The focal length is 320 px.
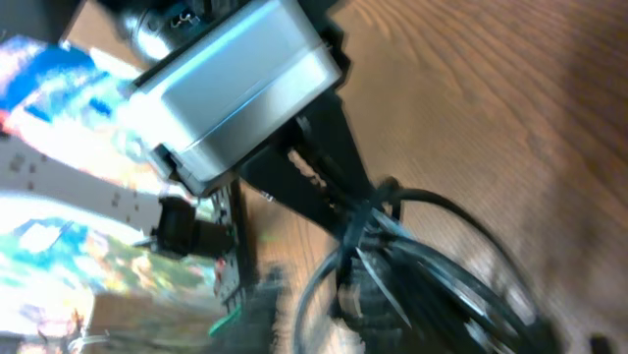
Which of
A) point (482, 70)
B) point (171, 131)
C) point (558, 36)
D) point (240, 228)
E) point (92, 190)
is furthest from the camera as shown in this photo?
point (240, 228)

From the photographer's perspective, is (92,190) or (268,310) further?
(92,190)

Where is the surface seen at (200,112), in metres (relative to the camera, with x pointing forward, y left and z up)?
(0.069, 0.024, 0.014)

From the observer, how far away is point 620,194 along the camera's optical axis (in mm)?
206

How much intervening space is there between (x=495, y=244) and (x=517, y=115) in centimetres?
11.3

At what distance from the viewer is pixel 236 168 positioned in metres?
0.13

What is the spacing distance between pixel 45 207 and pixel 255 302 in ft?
1.25

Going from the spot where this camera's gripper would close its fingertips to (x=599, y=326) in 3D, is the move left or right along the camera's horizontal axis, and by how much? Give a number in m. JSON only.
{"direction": "right", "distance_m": 0.176}

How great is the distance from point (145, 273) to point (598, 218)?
5.405 ft

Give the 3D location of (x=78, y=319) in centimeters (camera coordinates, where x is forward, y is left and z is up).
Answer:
(149.8, 110.7, -68.1)

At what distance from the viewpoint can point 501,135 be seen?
0.911 feet

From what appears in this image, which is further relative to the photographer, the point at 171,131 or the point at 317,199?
the point at 317,199

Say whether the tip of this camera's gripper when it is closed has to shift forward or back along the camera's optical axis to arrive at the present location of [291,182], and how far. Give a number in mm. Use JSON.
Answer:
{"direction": "forward", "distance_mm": 38}

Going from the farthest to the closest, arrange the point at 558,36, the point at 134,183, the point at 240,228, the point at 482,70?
the point at 134,183
the point at 240,228
the point at 482,70
the point at 558,36

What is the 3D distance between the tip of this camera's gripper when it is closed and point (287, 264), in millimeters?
369

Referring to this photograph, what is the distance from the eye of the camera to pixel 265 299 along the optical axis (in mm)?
82

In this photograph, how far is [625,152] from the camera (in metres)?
0.21

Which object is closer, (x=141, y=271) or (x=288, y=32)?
(x=288, y=32)

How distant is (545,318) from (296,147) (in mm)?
211

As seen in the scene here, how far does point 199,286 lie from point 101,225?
4.566 feet

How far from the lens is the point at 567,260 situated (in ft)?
0.71

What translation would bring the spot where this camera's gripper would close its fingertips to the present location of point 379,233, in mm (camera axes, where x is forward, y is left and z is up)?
(33, -28, 12)

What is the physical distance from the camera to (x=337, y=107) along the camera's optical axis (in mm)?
135

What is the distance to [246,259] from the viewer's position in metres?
0.52

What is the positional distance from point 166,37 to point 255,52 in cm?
10.7

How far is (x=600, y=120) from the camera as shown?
0.23m

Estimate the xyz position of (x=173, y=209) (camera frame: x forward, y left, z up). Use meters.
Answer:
(0.475, 0.206, -0.051)
